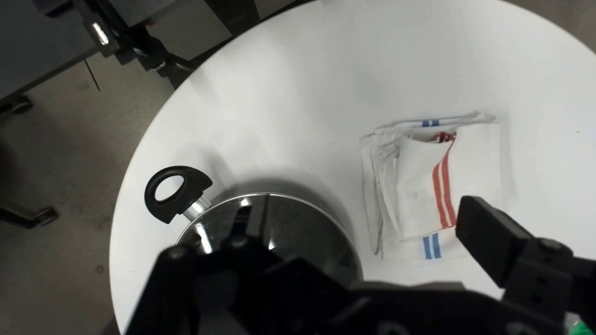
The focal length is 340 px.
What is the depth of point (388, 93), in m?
0.496
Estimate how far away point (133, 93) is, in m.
1.226
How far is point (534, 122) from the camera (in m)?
0.499
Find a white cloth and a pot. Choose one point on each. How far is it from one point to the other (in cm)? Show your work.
White cloth: at (398, 150), depth: about 46.9 cm
Pot: at (292, 220), depth: about 48.6 cm
Offset across the image: about 17.6 cm
Depth offset = 48.6 - 46.9 = 1.7 cm
Distance = sqrt(offset across the image^2 + depth offset^2) = sqrt(17.6^2 + 1.7^2) = 17.7 cm
